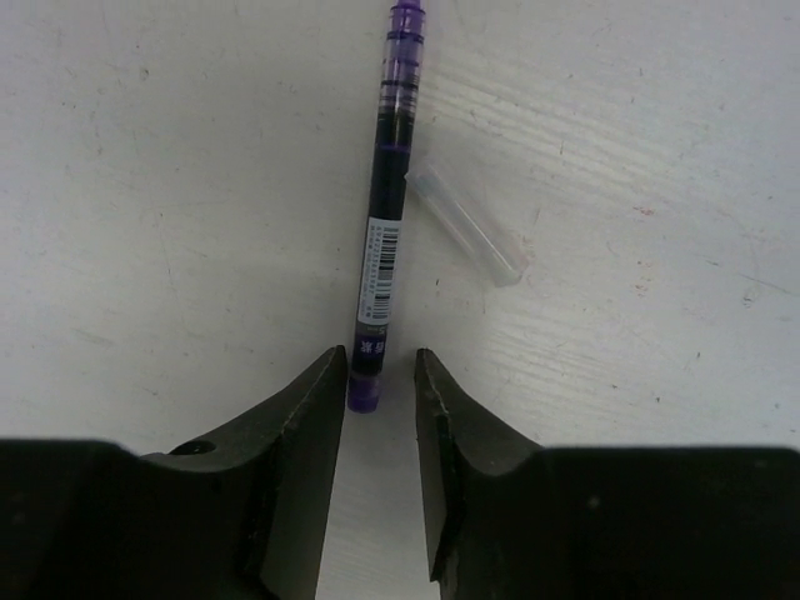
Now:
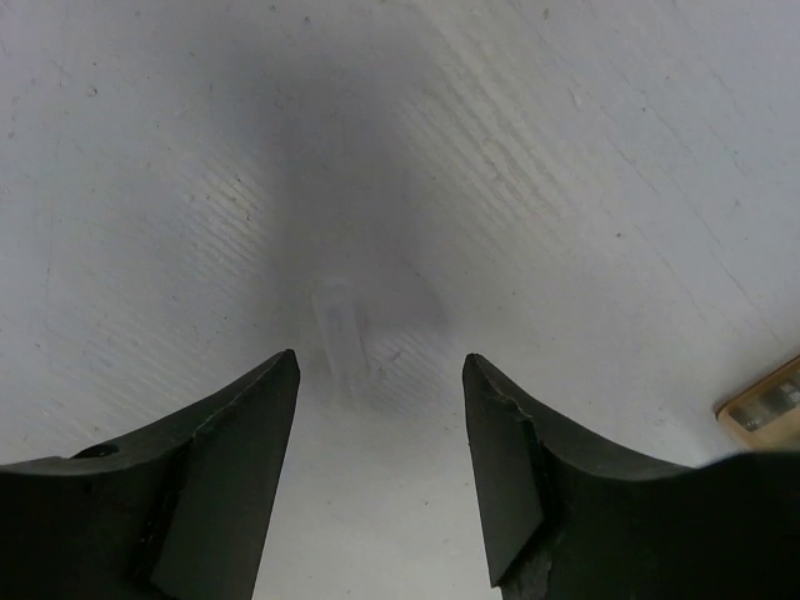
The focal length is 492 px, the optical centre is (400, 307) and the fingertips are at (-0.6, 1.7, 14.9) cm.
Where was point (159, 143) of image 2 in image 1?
[213, 93]
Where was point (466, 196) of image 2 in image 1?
out of view
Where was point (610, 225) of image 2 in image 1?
out of view
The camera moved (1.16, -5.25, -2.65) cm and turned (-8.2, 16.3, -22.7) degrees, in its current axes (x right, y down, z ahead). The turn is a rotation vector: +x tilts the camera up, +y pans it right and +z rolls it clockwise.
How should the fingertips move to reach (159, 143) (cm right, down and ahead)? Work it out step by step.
Same point in image 1: (213, 93)
Lens distortion: small
Without the rotation = (213, 93) rotated by (8.2, -16.3, 22.7) degrees = (150, -139)
Disparity in y = -139 − 143 = -282 px
Pixels from centre = -139 − 307 = -446 px
Depth = (focal length × move down − pixels from centre × move ahead) / disparity = (492 × (-5.25) − (-446) × (-2.65)) / (-282) = (-2583 − 1181.9) / (-282) = -3764.9 / (-282) = 13.4 cm
Right of the camera = (x − centre x) × depth / focal length = (159 − 400) × 13.4 / 492 = -6.6 cm
Down from the camera = (y − centre y) × depth / focal length = (143 − 307) × 13.4 / 492 = -4.5 cm
Offset = (right, down, depth) − fingertips = (-6.6, -4.5, 13.4) − (-0.6, 1.7, 14.9) = (-6.0, -6.2, -1.5) cm
If I closed now, would that point be between the fingertips? no
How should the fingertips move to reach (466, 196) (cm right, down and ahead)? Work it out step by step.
Same point in image 1: out of view, so can't triangulate
Depth ≈ 14.5 cm
Right of the camera = (x − centre x) × depth / focal length = (466 − 400) × 14.5 / 492 = 1.9 cm
Down from the camera = (y − centre y) × depth / focal length = (196 − 307) × 14.5 / 492 = -3.3 cm
Offset = (right, down, depth) − fingertips = (1.9, -3.3, 14.5) − (-0.6, 1.7, 14.9) = (2.5, -5.0, -0.4) cm
If I closed now, would that point be between the fingertips? no
